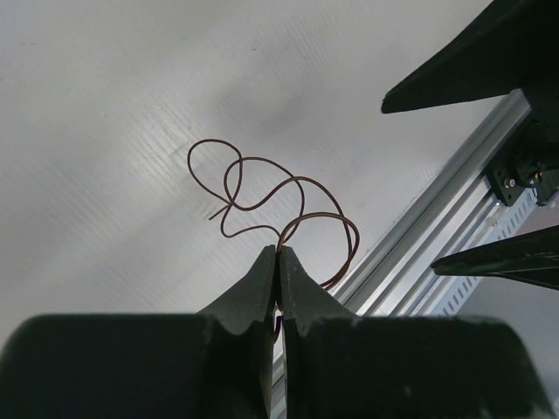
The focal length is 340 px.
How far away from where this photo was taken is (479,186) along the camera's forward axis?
42.7 centimetres

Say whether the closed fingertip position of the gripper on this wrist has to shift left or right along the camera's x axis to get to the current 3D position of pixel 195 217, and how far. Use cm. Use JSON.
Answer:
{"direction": "left", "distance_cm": 5.9}

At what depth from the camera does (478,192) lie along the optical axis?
1.404 ft

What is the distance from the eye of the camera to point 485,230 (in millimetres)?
441

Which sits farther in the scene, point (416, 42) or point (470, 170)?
point (470, 170)

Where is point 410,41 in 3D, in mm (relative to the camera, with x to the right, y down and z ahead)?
(152, -190, 351)

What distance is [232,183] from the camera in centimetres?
29.1

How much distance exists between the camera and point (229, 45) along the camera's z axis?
27.4 centimetres

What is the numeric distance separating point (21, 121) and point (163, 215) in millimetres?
110

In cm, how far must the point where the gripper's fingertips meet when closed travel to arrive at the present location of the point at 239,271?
16.0

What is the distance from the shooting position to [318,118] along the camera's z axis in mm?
316

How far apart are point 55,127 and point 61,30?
0.06 metres

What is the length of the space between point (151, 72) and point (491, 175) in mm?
415

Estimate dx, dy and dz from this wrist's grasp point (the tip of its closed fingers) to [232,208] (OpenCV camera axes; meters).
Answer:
(-0.029, -0.028, 0.144)

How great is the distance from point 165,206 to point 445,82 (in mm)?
208

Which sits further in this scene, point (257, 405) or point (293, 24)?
point (293, 24)

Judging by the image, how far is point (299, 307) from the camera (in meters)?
0.08

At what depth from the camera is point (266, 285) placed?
98mm

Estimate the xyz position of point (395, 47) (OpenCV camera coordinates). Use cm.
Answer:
(13.2, -17.9, 34.3)

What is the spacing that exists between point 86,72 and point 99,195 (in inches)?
3.42

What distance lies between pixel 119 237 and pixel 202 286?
78mm

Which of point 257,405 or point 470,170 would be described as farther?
point 470,170

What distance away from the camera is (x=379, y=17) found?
1.083 feet

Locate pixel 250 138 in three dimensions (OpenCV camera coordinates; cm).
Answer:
(-1.6, -7.1, 29.2)

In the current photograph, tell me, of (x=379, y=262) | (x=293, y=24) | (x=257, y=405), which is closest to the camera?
(x=257, y=405)

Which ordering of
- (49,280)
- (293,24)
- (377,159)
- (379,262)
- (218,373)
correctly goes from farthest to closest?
(379,262) > (377,159) > (293,24) > (49,280) > (218,373)

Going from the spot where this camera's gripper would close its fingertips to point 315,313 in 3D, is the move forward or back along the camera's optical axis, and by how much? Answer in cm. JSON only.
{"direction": "back", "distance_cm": 7.2}
